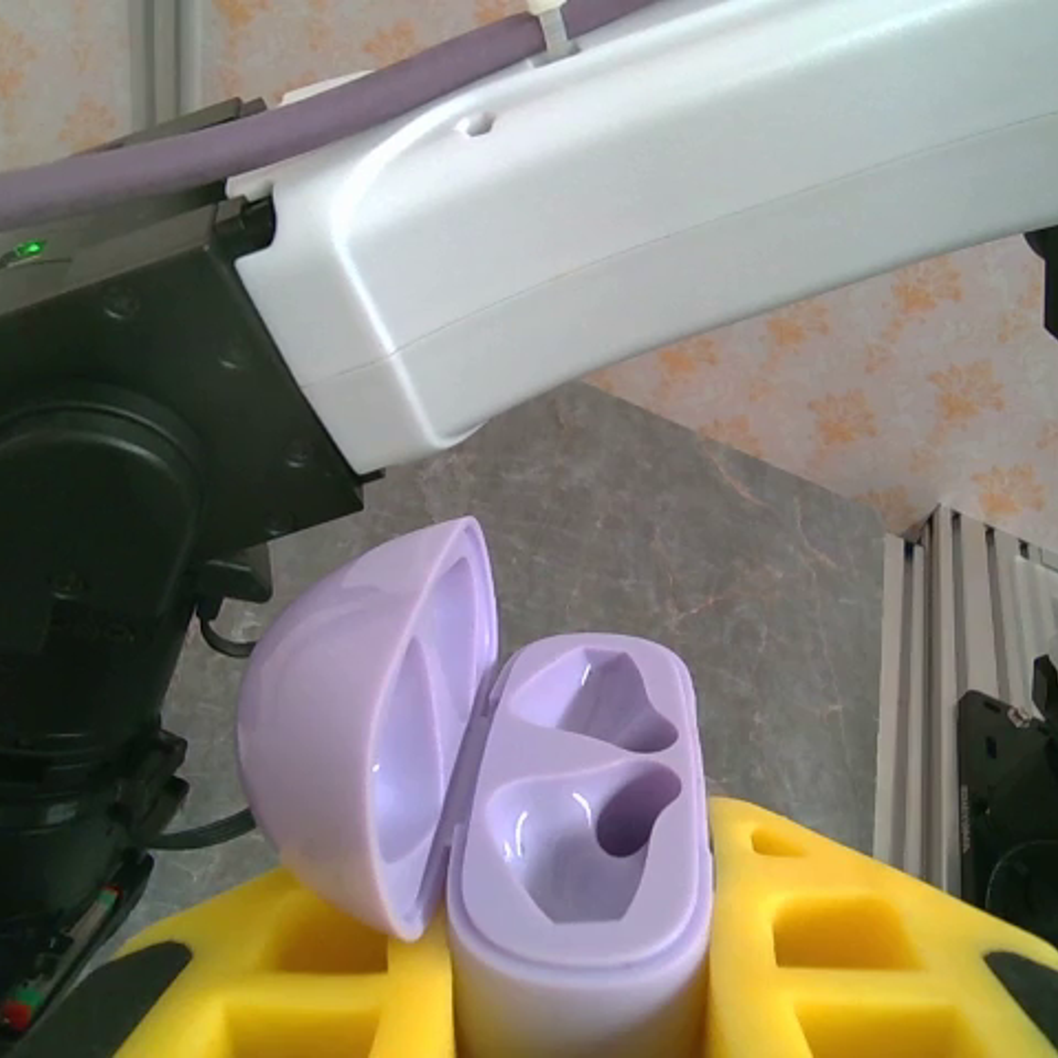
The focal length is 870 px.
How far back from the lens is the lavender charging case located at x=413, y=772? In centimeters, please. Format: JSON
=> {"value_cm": 6.8}
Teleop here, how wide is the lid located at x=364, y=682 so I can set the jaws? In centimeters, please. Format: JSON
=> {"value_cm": 2.0}
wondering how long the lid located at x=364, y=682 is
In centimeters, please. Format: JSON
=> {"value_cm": 3.2}
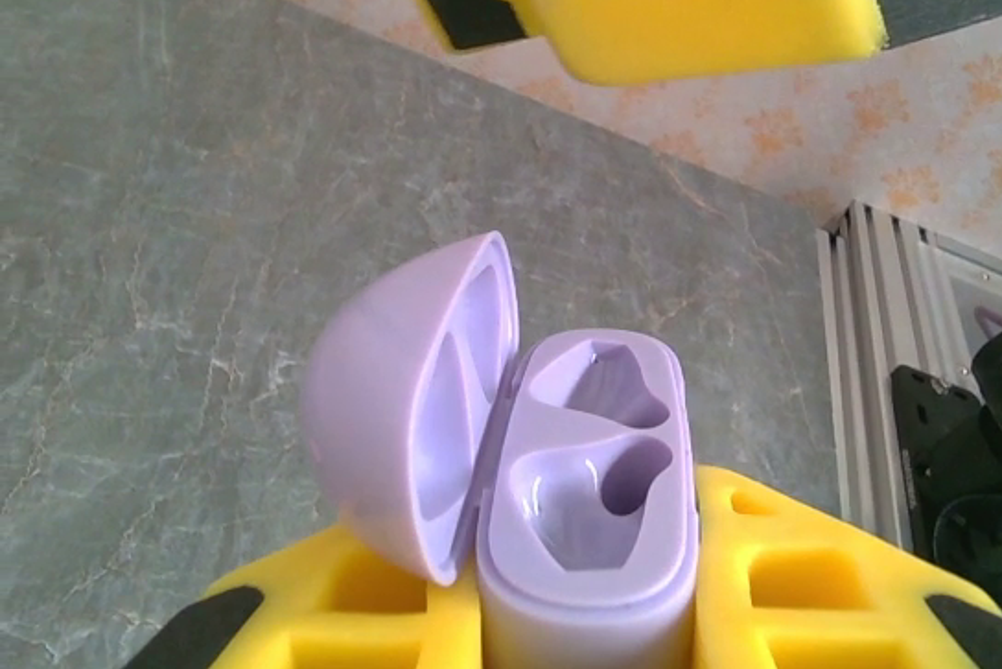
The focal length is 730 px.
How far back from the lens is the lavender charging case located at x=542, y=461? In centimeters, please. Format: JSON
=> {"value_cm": 7.3}
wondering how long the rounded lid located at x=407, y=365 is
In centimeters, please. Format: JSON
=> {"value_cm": 3.1}
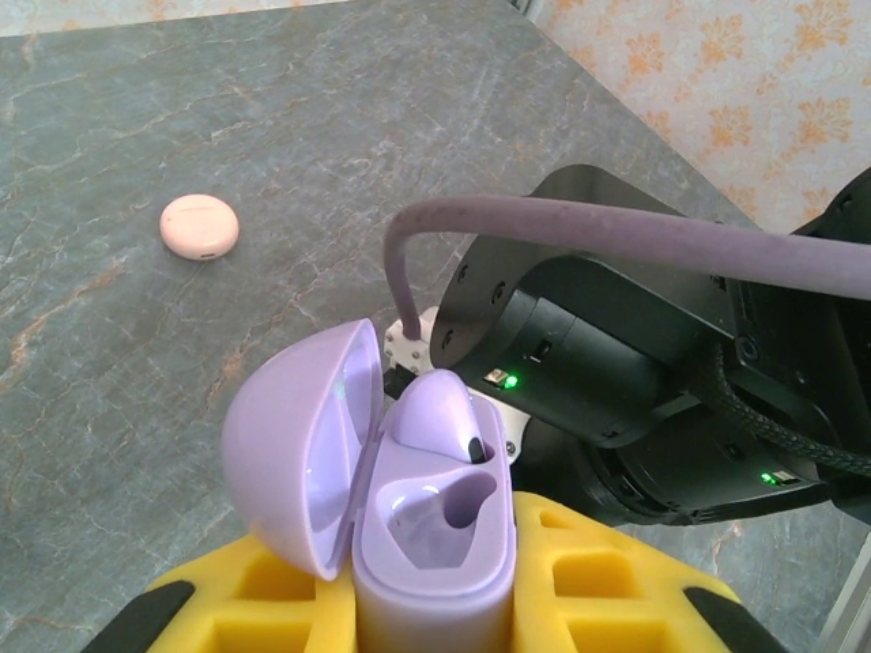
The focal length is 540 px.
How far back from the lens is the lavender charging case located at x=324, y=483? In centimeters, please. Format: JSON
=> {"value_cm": 6.8}
